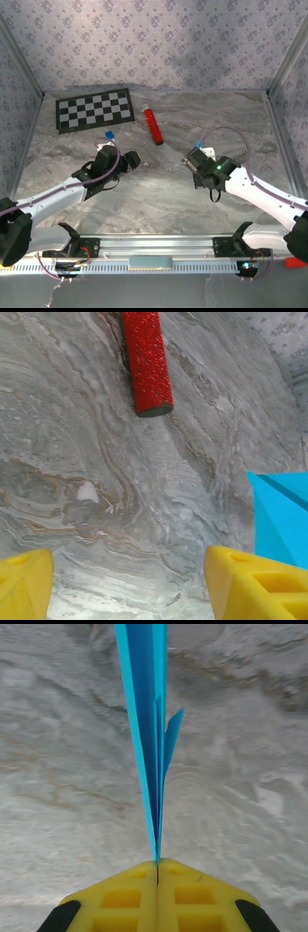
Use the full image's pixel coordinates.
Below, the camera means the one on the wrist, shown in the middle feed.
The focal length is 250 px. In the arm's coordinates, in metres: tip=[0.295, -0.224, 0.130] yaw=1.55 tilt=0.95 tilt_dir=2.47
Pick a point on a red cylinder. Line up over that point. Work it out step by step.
Red cylinder: at (147, 359)
Spot straight below the gripper: (22, 547)
Error right in the picture ≈ 0.091 m
Error up in the picture ≈ 0.178 m
Picture right, in the arm's axes = (cos(yaw), sin(yaw)) = (cos(1.55), sin(1.55)) = (0.021, 1.000)
Picture up, in the arm's axes = (-sin(yaw), cos(yaw)) = (-1.000, 0.021)
Move = error right × picture right + error up × picture up = 0.091 × (0.021, 1.000) + 0.178 × (-1.000, 0.021) = (-0.176, 0.095) m
Goal = tip + move = (0.295, -0.224) + (-0.176, 0.095) = (0.119, -0.129) m
Length of the move = √((-0.176)² + 0.095²) = 0.200 m
Lined up before moving (within 0.02 m)? 0.200 ≥ 0.02, so no
